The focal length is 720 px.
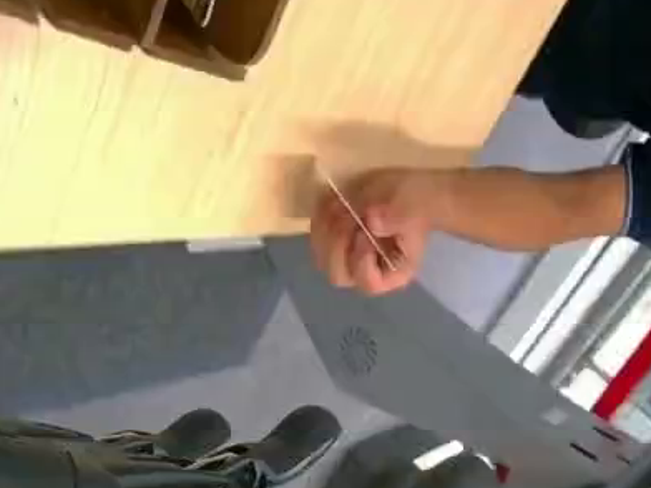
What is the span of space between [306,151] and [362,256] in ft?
0.264

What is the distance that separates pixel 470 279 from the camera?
2.885 meters

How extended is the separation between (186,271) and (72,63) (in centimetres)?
142.1

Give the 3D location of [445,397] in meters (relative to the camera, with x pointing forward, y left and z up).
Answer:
(1.251, -0.208, -0.268)

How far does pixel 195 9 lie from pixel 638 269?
4348mm

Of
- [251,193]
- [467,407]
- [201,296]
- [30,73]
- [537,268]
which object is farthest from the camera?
[537,268]

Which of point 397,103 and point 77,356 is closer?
point 397,103

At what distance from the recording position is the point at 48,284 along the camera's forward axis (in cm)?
144.1

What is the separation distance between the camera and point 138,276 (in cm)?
161.4

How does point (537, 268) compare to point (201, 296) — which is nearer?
point (201, 296)

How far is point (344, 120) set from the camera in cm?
48.4

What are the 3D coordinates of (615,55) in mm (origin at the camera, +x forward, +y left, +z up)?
(747, -293, 191)

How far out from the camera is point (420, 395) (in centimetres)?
128.3

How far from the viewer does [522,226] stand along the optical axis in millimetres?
614

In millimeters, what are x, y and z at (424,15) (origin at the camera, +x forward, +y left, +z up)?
(473, -63, 147)

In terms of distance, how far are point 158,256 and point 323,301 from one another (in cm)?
43.1

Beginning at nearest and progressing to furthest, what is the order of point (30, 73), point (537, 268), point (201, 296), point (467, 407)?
point (30, 73) → point (467, 407) → point (201, 296) → point (537, 268)

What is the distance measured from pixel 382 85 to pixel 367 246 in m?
0.108

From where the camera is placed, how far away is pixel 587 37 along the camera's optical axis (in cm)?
77.0

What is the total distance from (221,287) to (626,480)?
1087mm

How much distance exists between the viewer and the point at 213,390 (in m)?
2.185

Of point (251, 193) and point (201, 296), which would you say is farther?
point (201, 296)

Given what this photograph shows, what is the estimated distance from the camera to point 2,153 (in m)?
0.324
